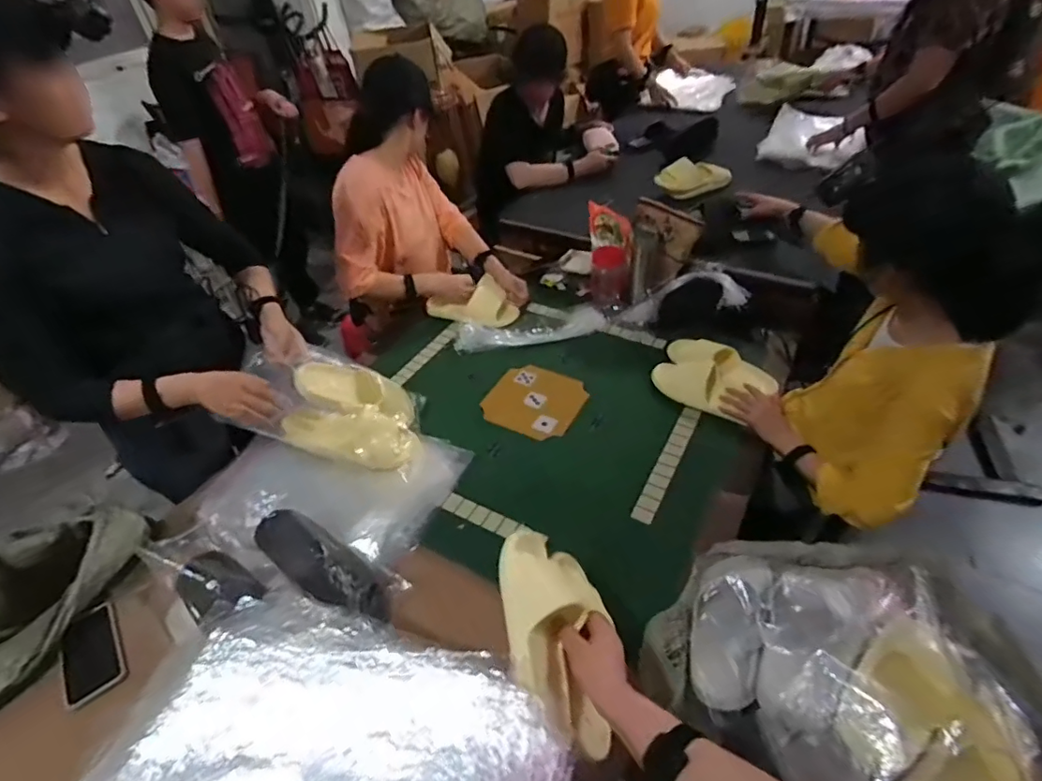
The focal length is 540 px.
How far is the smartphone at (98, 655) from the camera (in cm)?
90.2
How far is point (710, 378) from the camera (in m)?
1.279
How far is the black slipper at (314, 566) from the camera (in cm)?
90.8
